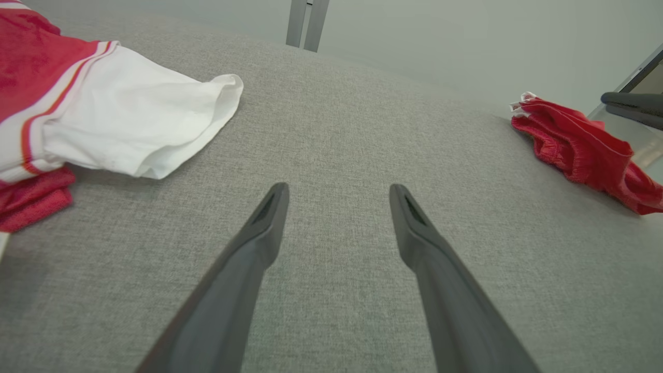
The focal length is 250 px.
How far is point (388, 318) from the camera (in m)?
0.135
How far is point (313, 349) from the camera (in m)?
0.118
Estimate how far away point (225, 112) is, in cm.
19.2
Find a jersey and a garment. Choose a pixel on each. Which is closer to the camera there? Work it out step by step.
Jersey: at (118, 114), depth ≈ 16.7 cm
Garment: at (579, 148), depth ≈ 27.9 cm
Comparison: 16.7 < 27.9
Closer: jersey
